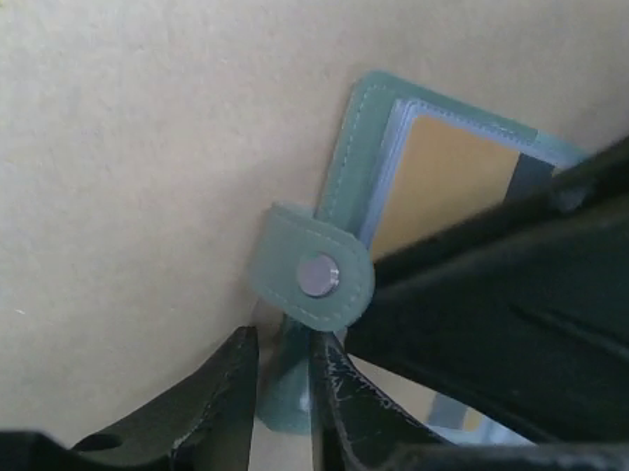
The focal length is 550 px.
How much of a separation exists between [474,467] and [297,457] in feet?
0.472

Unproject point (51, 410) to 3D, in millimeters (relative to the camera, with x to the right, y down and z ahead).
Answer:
(-68, 45, 138)

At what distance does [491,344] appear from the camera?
10.8 centimetres

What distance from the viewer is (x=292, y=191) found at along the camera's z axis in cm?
14.8

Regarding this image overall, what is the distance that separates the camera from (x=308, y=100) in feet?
0.476

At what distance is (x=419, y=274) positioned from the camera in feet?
0.373

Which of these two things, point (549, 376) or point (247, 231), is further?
point (247, 231)

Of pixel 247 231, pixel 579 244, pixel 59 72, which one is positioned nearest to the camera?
pixel 579 244

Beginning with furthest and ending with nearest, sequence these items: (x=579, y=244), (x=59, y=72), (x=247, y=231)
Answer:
(x=247, y=231) → (x=59, y=72) → (x=579, y=244)

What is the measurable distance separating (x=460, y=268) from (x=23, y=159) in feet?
0.331

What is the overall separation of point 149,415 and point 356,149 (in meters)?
0.091

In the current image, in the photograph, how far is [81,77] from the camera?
0.415 feet

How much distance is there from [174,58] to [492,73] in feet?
0.301

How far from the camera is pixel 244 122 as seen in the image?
0.141 meters

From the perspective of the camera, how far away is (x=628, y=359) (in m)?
0.099

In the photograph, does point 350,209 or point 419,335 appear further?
point 350,209

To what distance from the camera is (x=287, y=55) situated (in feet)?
0.464

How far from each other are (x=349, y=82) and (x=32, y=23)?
3.05 inches

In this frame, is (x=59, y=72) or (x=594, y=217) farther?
(x=59, y=72)

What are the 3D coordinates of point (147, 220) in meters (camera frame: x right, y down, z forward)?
(-0.042, -0.004, 0.137)

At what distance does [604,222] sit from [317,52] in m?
0.083

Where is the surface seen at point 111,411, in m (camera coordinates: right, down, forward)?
(-0.054, 0.047, 0.143)

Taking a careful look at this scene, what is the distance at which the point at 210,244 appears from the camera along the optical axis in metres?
0.144
